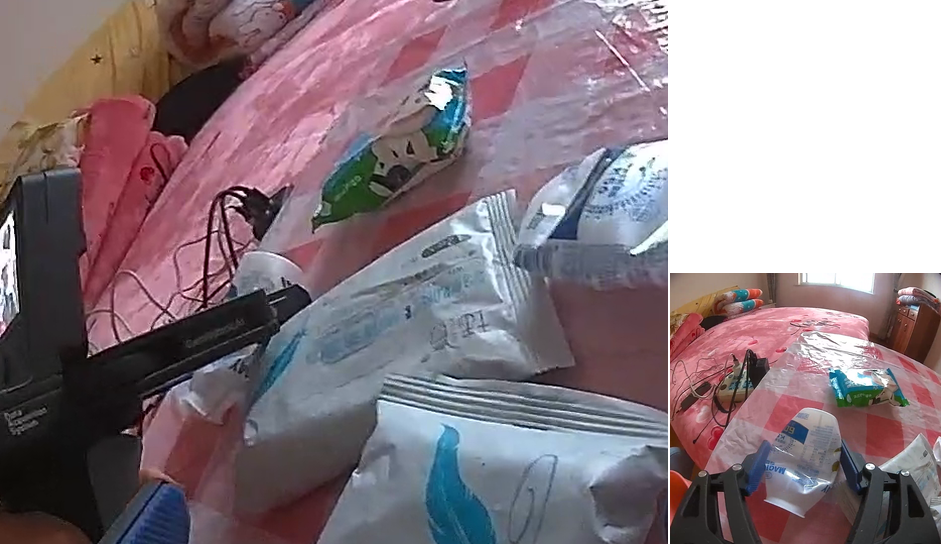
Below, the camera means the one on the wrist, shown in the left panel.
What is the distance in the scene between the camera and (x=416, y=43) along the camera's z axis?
1.605 feet

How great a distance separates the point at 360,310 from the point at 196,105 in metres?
1.91

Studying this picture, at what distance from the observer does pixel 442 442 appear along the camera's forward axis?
146 mm

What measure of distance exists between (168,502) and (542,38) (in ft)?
1.03

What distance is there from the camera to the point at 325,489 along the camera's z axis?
0.693 ft

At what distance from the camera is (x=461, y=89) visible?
296 millimetres

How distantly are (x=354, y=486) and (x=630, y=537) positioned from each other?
0.244ft

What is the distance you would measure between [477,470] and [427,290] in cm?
8.5

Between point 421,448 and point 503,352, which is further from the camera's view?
point 503,352

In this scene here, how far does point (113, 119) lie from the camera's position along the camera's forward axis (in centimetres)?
173.5

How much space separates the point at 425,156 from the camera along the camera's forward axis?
29.0 cm

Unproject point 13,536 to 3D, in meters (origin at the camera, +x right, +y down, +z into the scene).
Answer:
(-0.119, 0.090, 0.187)

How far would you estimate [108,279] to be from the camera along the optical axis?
1.64 m

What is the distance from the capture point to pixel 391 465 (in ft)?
0.50

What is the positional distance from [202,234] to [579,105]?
0.94 meters

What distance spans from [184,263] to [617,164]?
0.96 meters

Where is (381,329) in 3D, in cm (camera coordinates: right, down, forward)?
(1.6, 1.9, 21.0)

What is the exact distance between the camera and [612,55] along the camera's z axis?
255 mm

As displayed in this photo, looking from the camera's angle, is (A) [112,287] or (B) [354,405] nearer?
(B) [354,405]

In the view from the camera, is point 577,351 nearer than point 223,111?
Yes

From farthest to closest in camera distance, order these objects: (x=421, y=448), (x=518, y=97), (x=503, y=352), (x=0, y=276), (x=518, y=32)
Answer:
(x=518, y=32) > (x=518, y=97) > (x=0, y=276) > (x=503, y=352) > (x=421, y=448)

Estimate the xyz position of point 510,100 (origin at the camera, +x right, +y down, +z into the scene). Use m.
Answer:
(0.088, -0.089, 0.300)

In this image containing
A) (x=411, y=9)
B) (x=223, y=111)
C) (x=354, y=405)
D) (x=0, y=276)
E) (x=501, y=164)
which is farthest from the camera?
(x=223, y=111)
